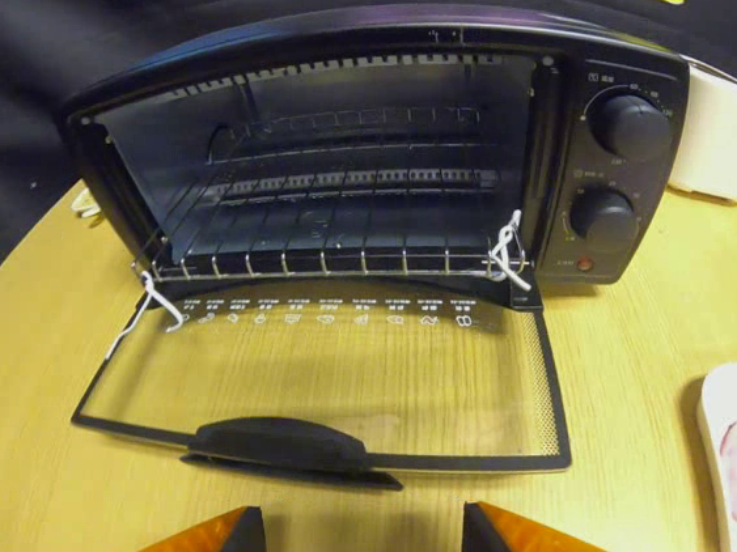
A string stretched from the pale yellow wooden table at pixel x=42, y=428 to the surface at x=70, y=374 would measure 56 mm.
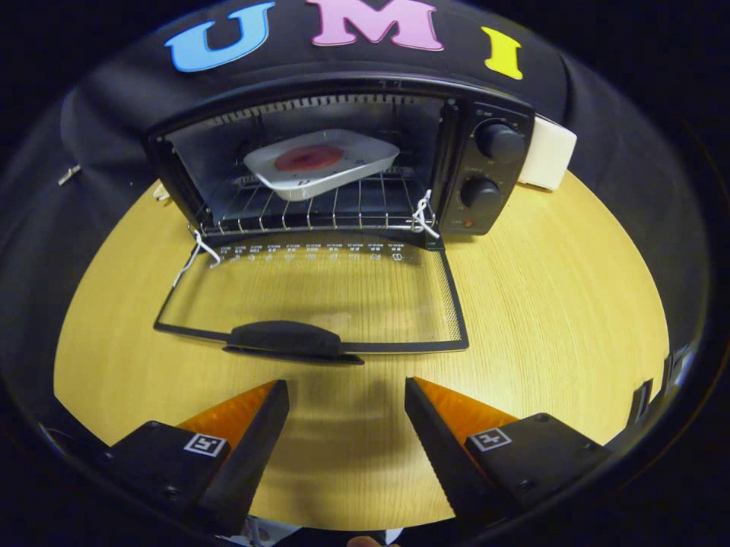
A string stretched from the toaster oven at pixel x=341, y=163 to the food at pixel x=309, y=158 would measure 42 mm.
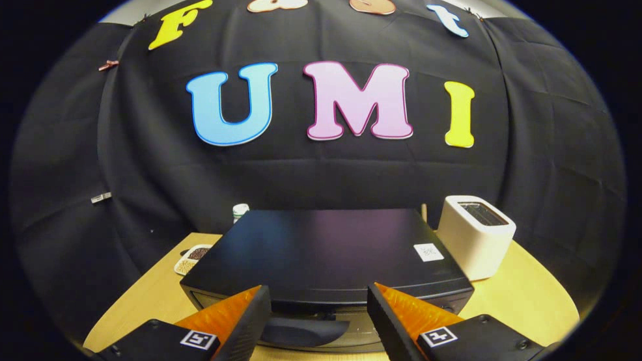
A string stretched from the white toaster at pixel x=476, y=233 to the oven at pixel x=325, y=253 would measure 317 mm.
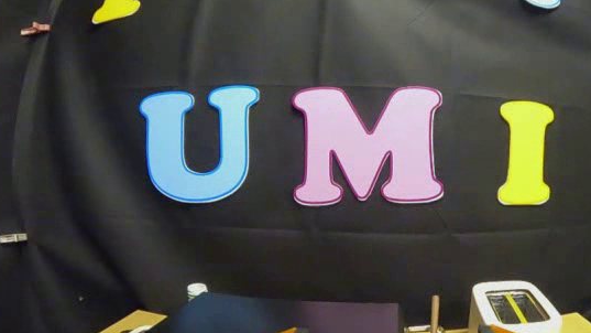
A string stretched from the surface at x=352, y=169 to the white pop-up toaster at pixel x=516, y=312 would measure 511 mm.
